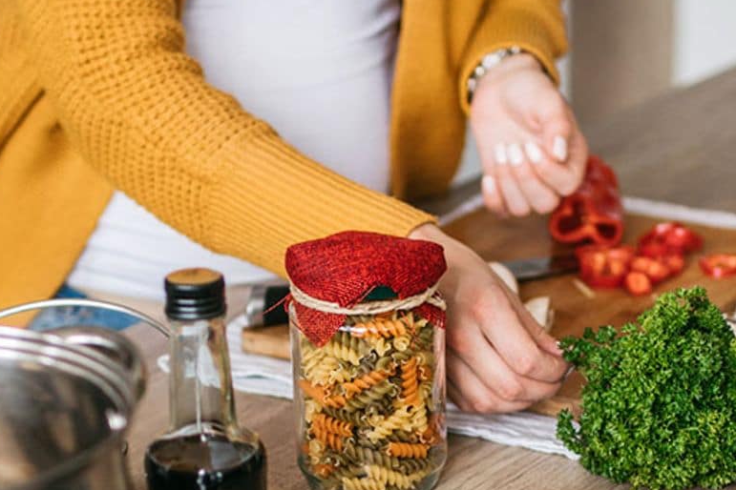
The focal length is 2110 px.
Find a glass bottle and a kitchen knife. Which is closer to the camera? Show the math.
Glass bottle: pixel (206, 453), depth ~ 131.5 cm
Kitchen knife: pixel (279, 291), depth ~ 176.9 cm
Depths: 131.5 < 176.9
Answer: glass bottle
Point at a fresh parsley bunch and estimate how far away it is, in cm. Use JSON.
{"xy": [667, 399], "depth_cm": 147.7}
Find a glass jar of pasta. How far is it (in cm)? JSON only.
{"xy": [368, 367], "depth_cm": 143.7}
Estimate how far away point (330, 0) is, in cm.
200.9
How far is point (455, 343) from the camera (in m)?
1.579
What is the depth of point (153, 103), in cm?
171.5
